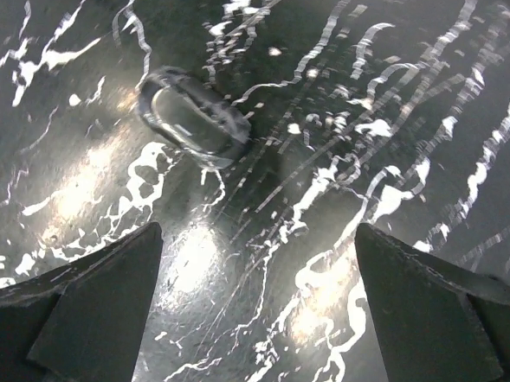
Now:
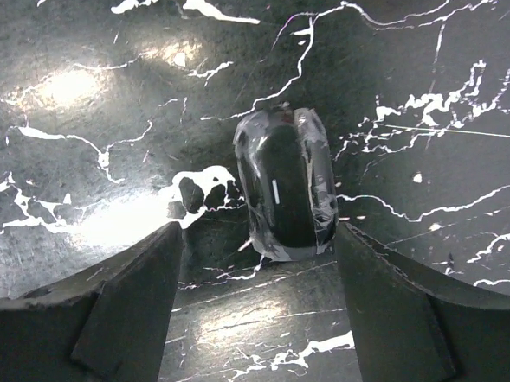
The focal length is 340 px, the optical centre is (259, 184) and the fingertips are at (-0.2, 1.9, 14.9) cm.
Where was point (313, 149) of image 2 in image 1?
[182, 85]
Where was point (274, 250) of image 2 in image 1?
[214, 162]
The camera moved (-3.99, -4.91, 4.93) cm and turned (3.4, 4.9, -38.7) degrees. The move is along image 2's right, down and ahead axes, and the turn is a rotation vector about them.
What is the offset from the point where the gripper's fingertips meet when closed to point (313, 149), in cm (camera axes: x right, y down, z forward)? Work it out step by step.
Match in image 1: (182, 85)
Lens distortion: small
Without the rotation = (182, 85) rotated by (-3.4, -4.9, 38.7) degrees = (227, 68)
Shift in x = 227 - 313 = -86 px
Pixels from centre = 227 - 259 = -32 px
Depth = (focal length · move right - pixels from centre · move ahead) / shift = (340 · (-3.99) - (-32) · 4.93) / (-86) = (-1356.6 - (-157.76)) / (-86) = -1198.84 / (-86) = 13.9 cm
Right of the camera = (x - centre x) · depth / focal length = (313 - 259) · 13.9 / 340 = 2.2 cm
Down from the camera = (y - centre y) · depth / focal length = (149 - 184) · 13.9 / 340 = -1.4 cm
From the fingertips = (right, down, depth) - fingertips = (2.2, -1.4, 13.9) - (-0.2, 1.9, 14.9) = (2.4, -3.3, -1.0) cm
Between the fingers? no
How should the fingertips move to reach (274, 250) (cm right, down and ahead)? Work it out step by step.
Match in image 1: (214, 162)
Lens distortion: small
Without the rotation = (214, 162) rotated by (-3.4, -4.9, 38.7) degrees = (204, 148)
Shift in y = 148 - 250 = -102 px
Pixels from centre = 148 - 184 = -36 px
Depth = (focal length · move down - pixels from centre · move ahead) / shift = (340 · (-4.91) - (-36) · 4.93) / (-102) = (-1669.4 - (-177.48)) / (-102) = -1491.92 / (-102) = 14.6 cm
Right of the camera = (x - centre x) · depth / focal length = (274 - 259) · 14.6 / 340 = 0.6 cm
Down from the camera = (y - centre y) · depth / focal length = (250 - 184) · 14.6 / 340 = 2.8 cm
From the fingertips = (right, down, depth) - fingertips = (0.6, 2.8, 14.6) - (-0.2, 1.9, 14.9) = (0.8, 0.9, -0.3) cm
Between the fingers? yes
